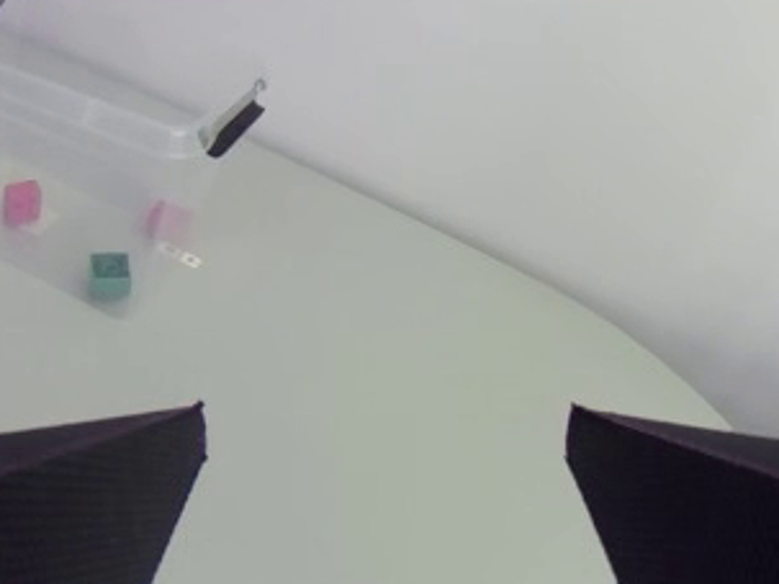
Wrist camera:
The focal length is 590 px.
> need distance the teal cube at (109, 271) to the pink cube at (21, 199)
8.6 centimeters.
